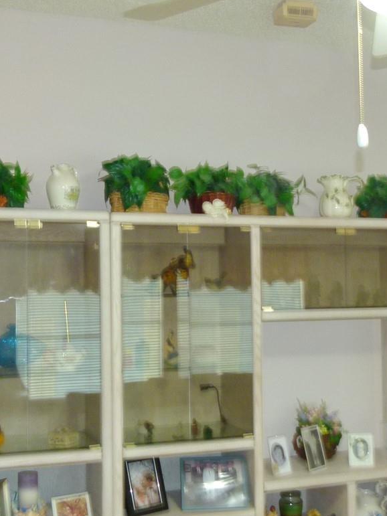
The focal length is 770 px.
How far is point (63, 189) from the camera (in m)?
3.179
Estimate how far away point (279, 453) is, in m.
3.291
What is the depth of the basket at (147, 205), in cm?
333.7
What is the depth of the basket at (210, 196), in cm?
345.1
